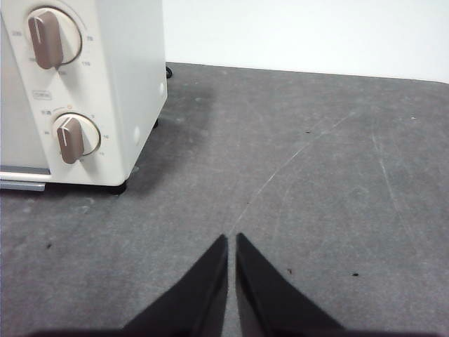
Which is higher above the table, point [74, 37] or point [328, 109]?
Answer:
point [74, 37]
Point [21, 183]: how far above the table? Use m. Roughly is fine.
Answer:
0.02
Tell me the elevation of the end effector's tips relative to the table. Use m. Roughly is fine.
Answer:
0.11
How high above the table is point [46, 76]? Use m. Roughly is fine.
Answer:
0.13
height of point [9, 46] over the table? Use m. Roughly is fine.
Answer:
0.14
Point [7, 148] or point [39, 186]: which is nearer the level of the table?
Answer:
point [39, 186]
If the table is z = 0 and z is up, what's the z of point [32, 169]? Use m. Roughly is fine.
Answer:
0.04
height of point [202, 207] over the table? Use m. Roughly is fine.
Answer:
0.00
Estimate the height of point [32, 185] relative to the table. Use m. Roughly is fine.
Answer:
0.02
